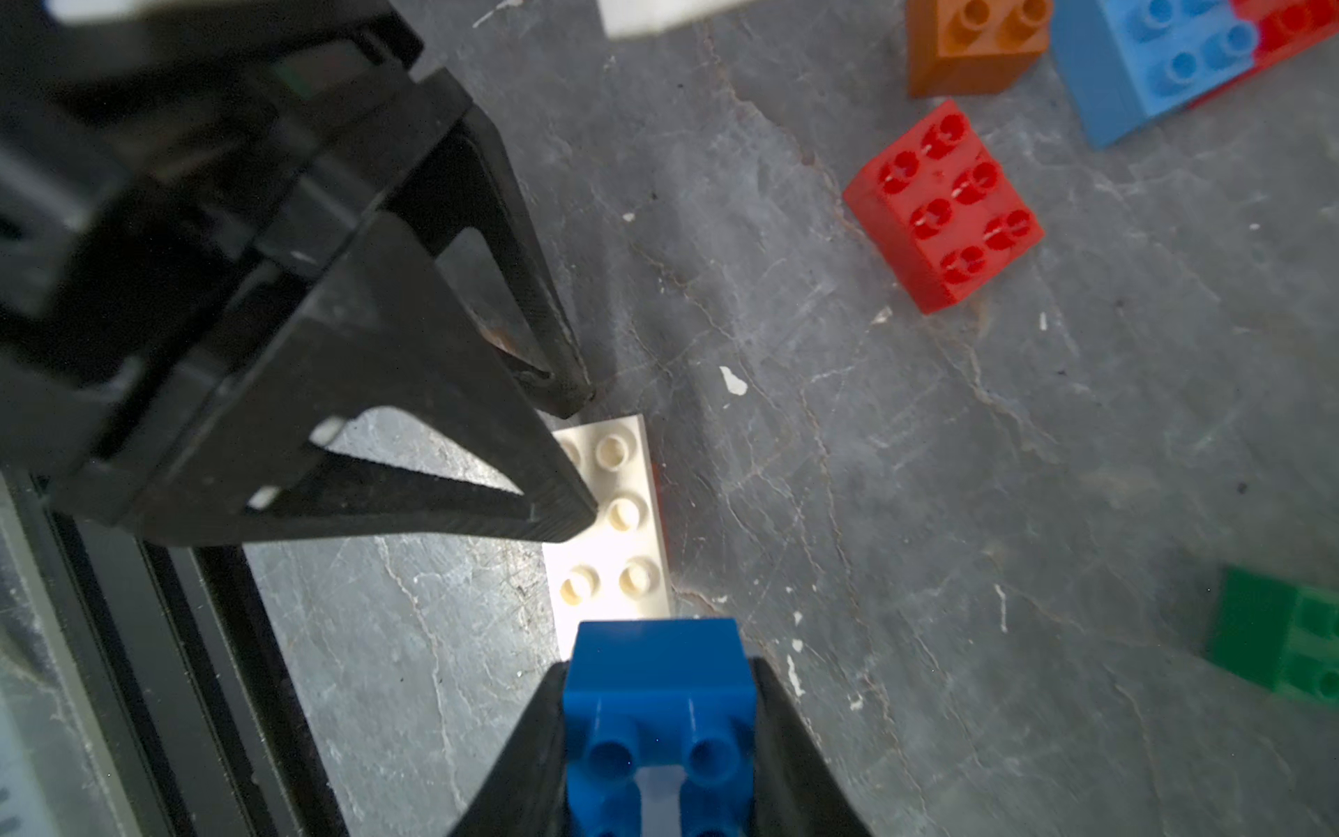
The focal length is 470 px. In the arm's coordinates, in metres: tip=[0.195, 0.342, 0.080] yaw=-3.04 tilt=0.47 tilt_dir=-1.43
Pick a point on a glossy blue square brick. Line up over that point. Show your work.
Glossy blue square brick: pixel (657, 695)
Where the gripper would land: (659, 685)
Offset right in the picture: about 0.000 m
Offset up in the picture: about 0.008 m (as if seen from straight overhead; perspective puts the point's pixel below the landing spot)
Picture right, in the arm's axes = (cos(yaw), sin(yaw)) = (cos(-3.04), sin(-3.04)) = (-0.995, -0.101)
Picture up, in the arm's axes = (-sin(yaw), cos(yaw)) = (0.101, -0.995)
Move = offset right * picture right + offset up * picture up = 0.000 * (-0.995, -0.101) + 0.008 * (0.101, -0.995) = (0.001, -0.008) m
New position = tip + move = (0.195, 0.342) + (0.001, -0.008) = (0.196, 0.334) m
Length of the move = sqrt(0.001^2 + (-0.008)^2) = 0.008 m
Lined up already (within 0.02 m)? 0.008 < 0.02, so yes
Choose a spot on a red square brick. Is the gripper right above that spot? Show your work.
Red square brick: pixel (941, 207)
Where the gripper would land: (659, 685)
Offset right in the picture: about 0.082 m
Offset up in the picture: about 0.109 m
Picture right, in the arm's axes = (cos(yaw), sin(yaw)) = (cos(-3.04), sin(-3.04)) = (-0.995, -0.101)
Picture up, in the arm's axes = (-sin(yaw), cos(yaw)) = (0.101, -0.995)
Move = offset right * picture right + offset up * picture up = 0.082 * (-0.995, -0.101) + 0.109 * (0.101, -0.995) = (-0.071, -0.117) m
New position = tip + move = (0.195, 0.342) + (-0.071, -0.117) = (0.124, 0.225) m
Length of the move = sqrt((-0.071)^2 + (-0.117)^2) = 0.137 m
Lined up (within 0.02 m)? 0.137 >= 0.02, so no
